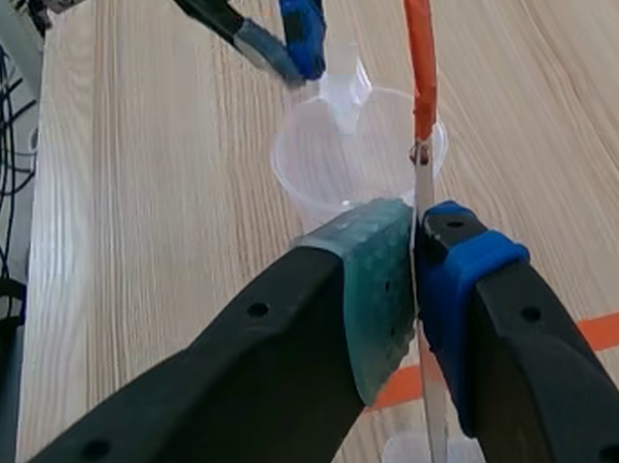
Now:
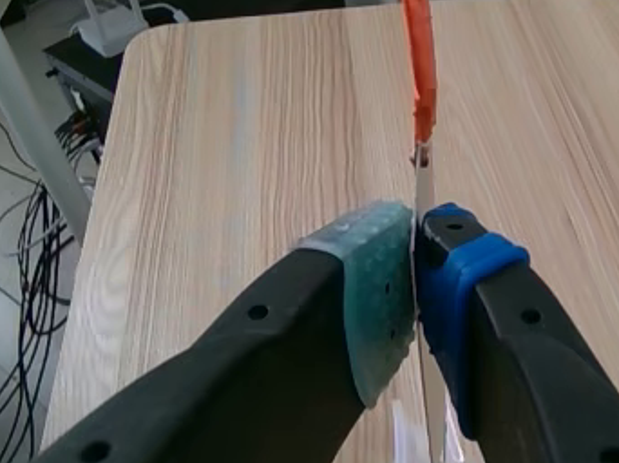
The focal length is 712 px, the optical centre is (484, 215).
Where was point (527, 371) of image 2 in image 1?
on the gripper
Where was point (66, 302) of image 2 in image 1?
[24, 165]
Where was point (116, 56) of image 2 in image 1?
out of view
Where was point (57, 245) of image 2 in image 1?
[8, 108]
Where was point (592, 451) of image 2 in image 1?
on the gripper
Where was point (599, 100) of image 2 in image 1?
out of view
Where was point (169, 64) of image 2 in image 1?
out of view
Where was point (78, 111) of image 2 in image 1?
out of view
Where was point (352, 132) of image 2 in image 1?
out of view
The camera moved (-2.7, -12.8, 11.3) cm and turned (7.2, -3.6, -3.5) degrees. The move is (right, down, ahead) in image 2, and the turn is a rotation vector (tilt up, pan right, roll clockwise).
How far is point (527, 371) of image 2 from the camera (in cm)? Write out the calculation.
In image 1: it moves with the camera, so can't triangulate
Depth ≈ 7.8 cm
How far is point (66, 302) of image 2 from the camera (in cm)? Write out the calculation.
In image 1: (24, 165)
Lens distortion: too large to triangulate
Depth ≈ 123.2 cm
